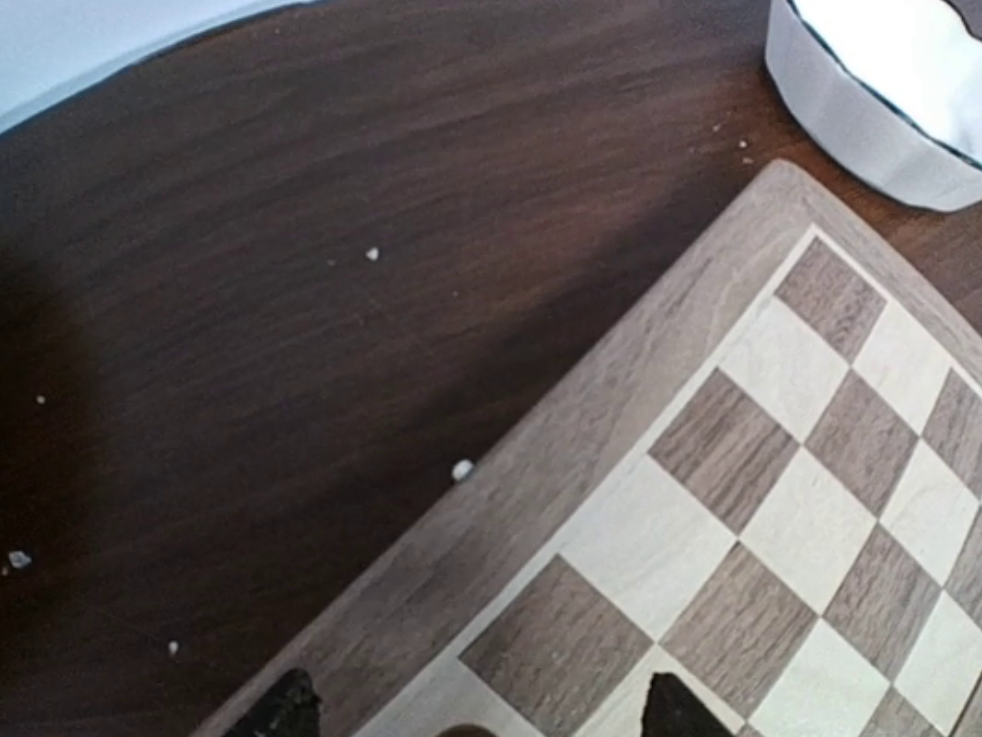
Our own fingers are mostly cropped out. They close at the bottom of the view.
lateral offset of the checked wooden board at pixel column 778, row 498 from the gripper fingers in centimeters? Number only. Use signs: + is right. 7
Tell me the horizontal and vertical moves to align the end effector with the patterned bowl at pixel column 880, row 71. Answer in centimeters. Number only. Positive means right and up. [19, 13]
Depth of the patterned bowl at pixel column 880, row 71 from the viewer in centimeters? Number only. 23
